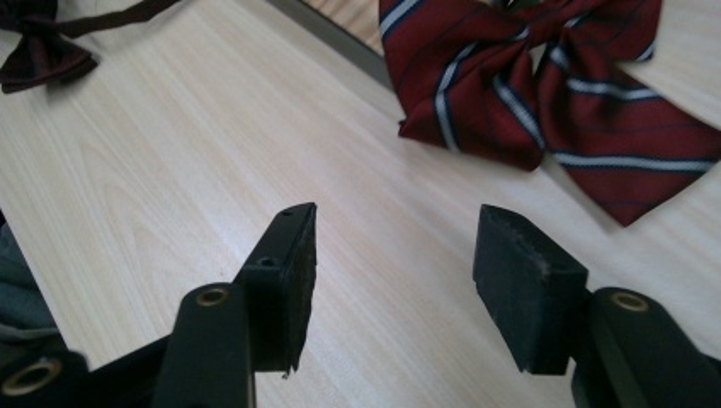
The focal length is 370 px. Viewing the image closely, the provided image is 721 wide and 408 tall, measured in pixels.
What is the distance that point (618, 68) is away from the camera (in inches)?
6.59

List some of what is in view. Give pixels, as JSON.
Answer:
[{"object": "red striped bow tie", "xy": [545, 80]}]

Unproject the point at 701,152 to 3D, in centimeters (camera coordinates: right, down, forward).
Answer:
(14.2, -2.2, 15.2)

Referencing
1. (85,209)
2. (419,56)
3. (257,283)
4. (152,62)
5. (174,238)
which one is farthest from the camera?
(152,62)

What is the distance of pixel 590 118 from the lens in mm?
170

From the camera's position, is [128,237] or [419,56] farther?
[128,237]

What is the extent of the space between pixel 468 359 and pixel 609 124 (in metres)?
0.125

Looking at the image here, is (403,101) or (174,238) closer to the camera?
(403,101)

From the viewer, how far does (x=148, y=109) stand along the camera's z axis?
24.2 centimetres

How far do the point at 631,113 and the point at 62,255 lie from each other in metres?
0.320

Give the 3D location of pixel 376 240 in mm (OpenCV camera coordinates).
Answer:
(9, 17, 183)

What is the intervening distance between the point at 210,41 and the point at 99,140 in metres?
0.099

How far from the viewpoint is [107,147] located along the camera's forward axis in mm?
240

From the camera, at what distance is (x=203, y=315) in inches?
2.45

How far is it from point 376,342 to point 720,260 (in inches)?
5.70

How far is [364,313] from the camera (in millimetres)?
174

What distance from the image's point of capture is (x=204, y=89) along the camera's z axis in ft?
0.770

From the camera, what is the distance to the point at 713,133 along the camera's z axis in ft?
0.508
